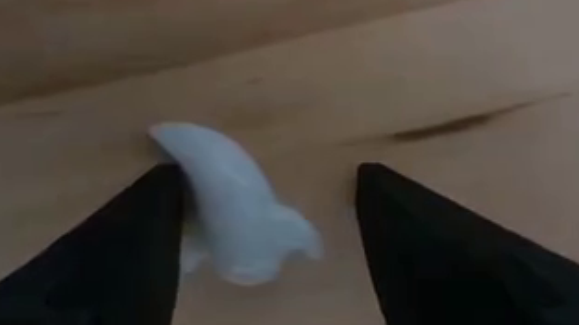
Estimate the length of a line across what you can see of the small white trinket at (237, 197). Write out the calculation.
Actual span ≈ 2.7 cm
Edge pixels: (223, 136), (258, 283)
Span in the image = √((258 − 223)² + (283 − 136)²) = 151 px
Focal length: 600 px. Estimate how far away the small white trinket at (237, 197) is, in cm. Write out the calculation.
Depth = focal length × actual span ÷ span in the image = 600 × 2.7 ÷ 151 = 10.7 cm
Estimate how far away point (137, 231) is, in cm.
7.5
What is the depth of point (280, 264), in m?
0.11
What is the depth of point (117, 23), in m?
0.10
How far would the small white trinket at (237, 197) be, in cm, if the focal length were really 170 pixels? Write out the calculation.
Depth = focal length × actual span ÷ span in the image = 170 × 2.7 ÷ 151 = 3.0 cm
